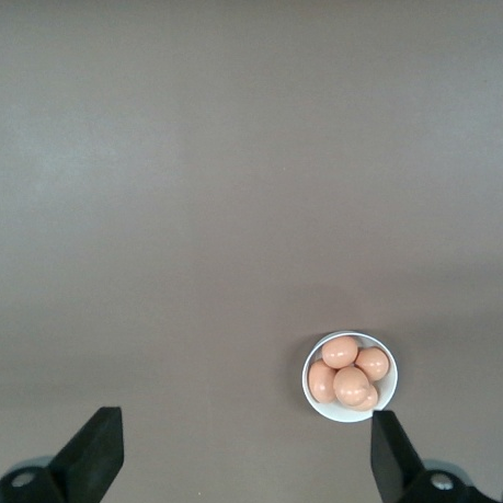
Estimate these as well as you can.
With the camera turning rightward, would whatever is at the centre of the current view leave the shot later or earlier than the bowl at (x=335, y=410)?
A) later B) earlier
B)
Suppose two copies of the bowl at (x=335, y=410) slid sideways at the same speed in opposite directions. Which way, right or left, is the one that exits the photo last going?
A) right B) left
B)
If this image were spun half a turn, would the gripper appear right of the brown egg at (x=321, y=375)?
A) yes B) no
A)
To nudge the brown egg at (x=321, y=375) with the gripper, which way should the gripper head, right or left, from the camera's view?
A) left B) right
B)
